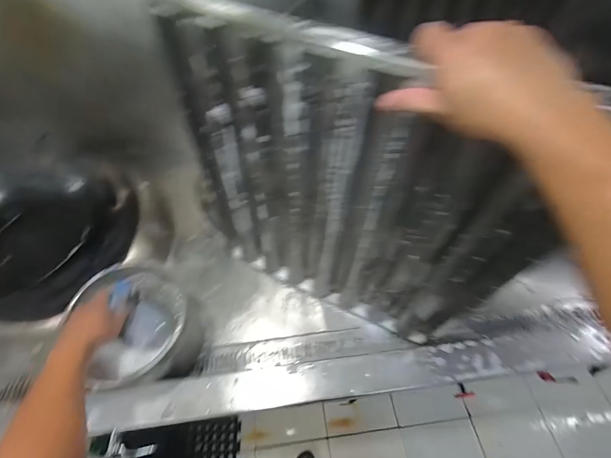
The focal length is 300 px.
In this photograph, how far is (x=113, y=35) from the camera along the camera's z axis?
2.861 ft

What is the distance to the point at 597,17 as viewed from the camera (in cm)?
90.3

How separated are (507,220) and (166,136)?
1117mm

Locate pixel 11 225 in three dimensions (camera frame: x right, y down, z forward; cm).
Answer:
(-77.1, -0.8, 76.0)

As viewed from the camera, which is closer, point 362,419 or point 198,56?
point 198,56

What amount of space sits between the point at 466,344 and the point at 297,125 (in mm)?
599

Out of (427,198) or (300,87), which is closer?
(300,87)

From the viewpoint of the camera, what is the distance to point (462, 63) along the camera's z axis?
9.93 inches

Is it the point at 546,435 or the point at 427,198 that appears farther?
the point at 546,435

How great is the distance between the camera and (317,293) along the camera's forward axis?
30.24 inches

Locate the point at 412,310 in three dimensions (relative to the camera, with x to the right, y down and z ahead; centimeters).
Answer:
(24.1, 18.2, 66.7)

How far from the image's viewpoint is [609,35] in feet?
3.935

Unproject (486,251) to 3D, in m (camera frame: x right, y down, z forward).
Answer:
(0.262, 0.033, 0.437)

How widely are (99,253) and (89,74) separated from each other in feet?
1.905

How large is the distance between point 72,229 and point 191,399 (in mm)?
507

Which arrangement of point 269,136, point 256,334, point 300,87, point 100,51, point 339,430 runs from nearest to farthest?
1. point 300,87
2. point 269,136
3. point 256,334
4. point 100,51
5. point 339,430

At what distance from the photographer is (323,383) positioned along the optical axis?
629 millimetres

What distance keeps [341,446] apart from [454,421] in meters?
0.502

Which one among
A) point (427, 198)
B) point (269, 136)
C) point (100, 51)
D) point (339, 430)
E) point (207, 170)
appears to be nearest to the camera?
point (427, 198)

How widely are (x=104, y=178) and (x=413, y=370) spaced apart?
875 mm

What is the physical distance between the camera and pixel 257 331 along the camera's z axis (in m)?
0.752

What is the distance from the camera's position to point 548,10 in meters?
0.831

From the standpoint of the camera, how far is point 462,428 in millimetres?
1233
